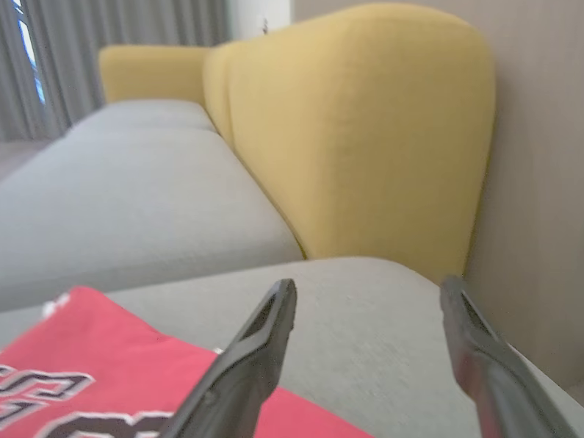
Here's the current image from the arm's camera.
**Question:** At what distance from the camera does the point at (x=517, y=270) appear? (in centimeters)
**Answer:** That's 56.9 cm.

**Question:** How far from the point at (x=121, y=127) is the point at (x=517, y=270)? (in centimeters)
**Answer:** 140.4 cm or so.

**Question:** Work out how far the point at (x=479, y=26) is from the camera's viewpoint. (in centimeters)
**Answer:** About 62.0 cm from the camera.

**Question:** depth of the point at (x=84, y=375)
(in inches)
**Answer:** 9.7 in, roughly.

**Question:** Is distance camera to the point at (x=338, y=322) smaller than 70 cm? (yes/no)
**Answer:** Yes.

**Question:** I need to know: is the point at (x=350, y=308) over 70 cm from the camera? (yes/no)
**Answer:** No.

